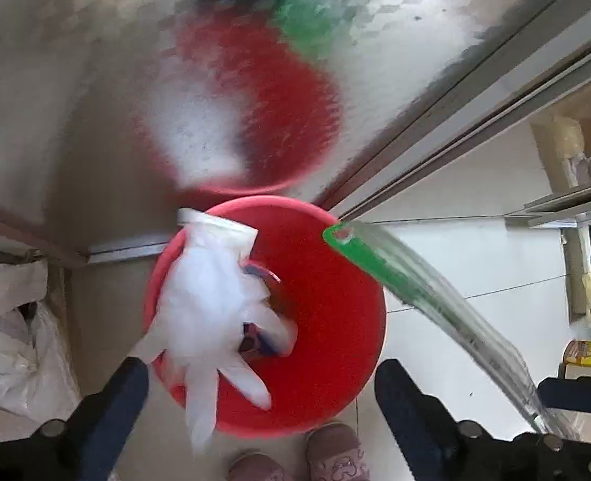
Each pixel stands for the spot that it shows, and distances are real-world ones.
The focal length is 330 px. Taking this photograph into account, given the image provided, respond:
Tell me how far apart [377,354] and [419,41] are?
266 mm

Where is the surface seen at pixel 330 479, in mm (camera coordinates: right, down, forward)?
(73, 411, 458)

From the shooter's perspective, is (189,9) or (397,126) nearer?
(189,9)

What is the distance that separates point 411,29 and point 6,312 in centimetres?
42.5

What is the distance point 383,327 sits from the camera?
0.296 m

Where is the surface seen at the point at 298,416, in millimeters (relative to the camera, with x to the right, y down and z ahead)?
(7, 179, 300)

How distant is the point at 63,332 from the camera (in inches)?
13.35

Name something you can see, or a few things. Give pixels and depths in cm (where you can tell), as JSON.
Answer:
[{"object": "round red plastic basin", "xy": [323, 298], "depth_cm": 42.0}, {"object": "white disposable plastic glove", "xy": [212, 308]}]

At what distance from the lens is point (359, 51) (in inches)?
4.81

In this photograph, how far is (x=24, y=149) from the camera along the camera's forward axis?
12.5cm

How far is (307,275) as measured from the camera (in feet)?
1.444

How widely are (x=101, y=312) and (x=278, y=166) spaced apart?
40.6cm

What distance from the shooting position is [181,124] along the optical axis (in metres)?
0.158

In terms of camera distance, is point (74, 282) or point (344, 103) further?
point (74, 282)

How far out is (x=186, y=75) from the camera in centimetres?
12.0

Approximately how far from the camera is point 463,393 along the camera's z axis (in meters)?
0.617

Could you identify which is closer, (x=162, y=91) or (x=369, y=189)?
(x=162, y=91)

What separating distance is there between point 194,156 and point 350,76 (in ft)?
0.367
